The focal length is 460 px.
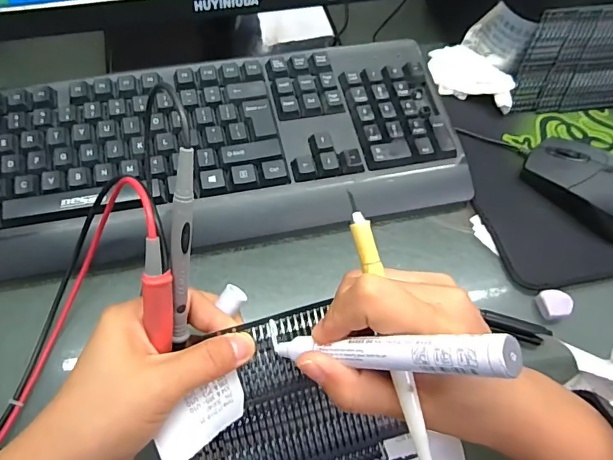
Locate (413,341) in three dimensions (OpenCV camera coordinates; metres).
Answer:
(0.042, 0.045, 0.190)

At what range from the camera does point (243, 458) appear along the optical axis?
0.848ft

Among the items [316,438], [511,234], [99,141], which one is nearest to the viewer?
[316,438]

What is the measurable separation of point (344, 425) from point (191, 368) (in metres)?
0.108

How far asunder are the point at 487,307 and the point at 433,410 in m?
0.148

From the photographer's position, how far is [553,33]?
0.398m

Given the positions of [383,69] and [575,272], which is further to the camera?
[383,69]

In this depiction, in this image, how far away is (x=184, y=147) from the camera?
1.140 feet

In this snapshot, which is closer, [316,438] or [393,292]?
[393,292]

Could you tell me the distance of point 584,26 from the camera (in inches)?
15.83

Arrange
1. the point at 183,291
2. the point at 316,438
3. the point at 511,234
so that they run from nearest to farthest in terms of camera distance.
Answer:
1. the point at 183,291
2. the point at 316,438
3. the point at 511,234

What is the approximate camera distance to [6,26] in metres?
0.352

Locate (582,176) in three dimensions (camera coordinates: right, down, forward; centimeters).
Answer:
(21.5, -4.2, 38.1)

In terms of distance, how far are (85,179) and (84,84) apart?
0.085 metres

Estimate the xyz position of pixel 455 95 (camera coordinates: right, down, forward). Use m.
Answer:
(0.140, -0.128, 0.449)

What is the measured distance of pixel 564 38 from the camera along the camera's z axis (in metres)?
0.405

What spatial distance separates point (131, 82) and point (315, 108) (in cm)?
15.3

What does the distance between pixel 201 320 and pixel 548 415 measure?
184 mm

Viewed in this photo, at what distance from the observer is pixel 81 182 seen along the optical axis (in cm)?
32.5

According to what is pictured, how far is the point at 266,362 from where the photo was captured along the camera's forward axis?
263 millimetres

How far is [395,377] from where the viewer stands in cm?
21.7

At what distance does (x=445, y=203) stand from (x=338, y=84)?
134 millimetres
